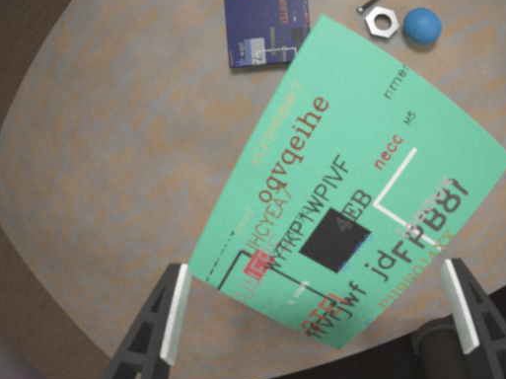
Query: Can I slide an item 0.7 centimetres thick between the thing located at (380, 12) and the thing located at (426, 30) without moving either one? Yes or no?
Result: no
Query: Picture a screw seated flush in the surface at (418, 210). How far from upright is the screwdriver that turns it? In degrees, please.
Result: 0°
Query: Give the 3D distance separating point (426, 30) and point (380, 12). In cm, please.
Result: 5.4 centimetres
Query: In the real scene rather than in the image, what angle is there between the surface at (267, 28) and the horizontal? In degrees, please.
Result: 0°
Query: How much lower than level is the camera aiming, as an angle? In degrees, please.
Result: 65°
